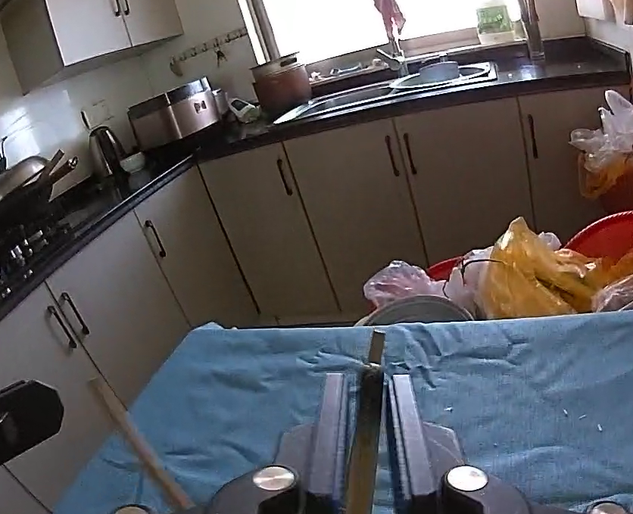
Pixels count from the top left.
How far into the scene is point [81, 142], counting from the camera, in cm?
173.5 cm
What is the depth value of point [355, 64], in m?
1.862 m
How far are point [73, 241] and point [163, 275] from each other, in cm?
36.4 cm
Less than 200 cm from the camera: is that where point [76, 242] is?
yes
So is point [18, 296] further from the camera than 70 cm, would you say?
yes
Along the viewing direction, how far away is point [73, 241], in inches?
43.5 in
